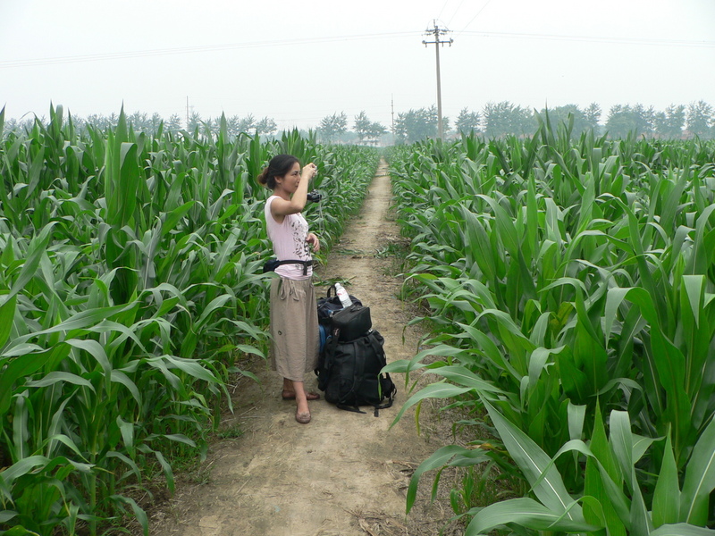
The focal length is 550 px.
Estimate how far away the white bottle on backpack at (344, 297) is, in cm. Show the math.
Endpoints: (336, 282), (348, 306)
Physical span ≈ 17.4 cm
Span in the image = √((348 - 336)² + (306 - 282)²) = 27 px
Depth = focal length · physical span / span in the image = 550 · 17.4 / 27 = 354.4 cm
